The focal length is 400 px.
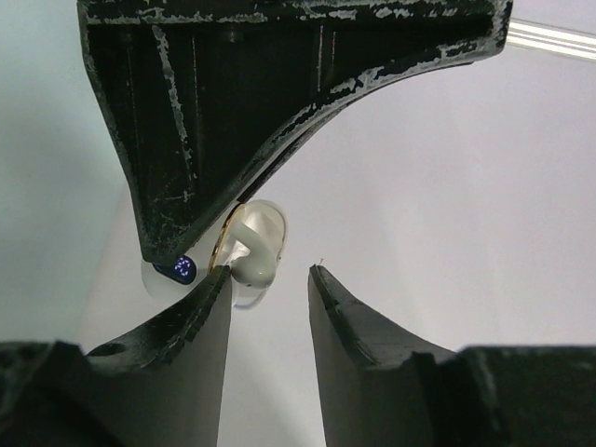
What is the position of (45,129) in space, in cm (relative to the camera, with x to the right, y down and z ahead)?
(-28.6, -10.6, 43.2)

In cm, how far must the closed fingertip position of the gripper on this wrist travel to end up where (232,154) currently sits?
5.2

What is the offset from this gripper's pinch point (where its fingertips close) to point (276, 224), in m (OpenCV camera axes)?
(0.002, -0.017, 0.010)

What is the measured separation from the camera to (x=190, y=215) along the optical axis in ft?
0.411

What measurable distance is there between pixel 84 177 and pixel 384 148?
48.4 cm

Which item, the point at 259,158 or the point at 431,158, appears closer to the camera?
the point at 259,158

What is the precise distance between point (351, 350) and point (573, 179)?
0.801 m

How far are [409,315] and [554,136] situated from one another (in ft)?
1.341

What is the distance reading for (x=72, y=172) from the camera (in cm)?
50.2

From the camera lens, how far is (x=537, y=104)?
737 mm

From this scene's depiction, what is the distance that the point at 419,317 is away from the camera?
668 mm

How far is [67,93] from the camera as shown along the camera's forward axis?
1.498ft

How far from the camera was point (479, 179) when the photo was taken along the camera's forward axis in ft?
2.330

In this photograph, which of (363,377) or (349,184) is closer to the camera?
(363,377)

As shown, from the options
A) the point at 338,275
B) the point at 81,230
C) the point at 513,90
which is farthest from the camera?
the point at 513,90

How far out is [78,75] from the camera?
1.539 feet

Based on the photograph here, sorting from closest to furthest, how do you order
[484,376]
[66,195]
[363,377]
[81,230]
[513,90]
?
1. [484,376]
2. [363,377]
3. [66,195]
4. [81,230]
5. [513,90]

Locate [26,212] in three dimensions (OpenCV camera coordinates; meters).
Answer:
(-0.310, -0.012, 0.434)

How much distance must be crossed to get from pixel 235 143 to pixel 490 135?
71.9 cm

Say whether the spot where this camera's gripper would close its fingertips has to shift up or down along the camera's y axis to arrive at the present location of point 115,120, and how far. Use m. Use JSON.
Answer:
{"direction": "up", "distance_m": 0.048}

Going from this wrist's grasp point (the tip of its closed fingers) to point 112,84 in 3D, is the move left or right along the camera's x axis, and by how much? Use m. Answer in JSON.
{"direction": "left", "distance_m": 0.041}

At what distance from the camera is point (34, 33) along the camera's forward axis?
383mm

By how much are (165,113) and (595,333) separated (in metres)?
0.799

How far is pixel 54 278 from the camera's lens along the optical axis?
20.50 inches

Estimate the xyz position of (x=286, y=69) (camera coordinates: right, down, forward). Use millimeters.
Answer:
(-3, -38, 99)

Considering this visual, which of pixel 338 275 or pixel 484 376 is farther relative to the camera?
pixel 338 275

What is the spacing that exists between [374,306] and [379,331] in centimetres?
60.2
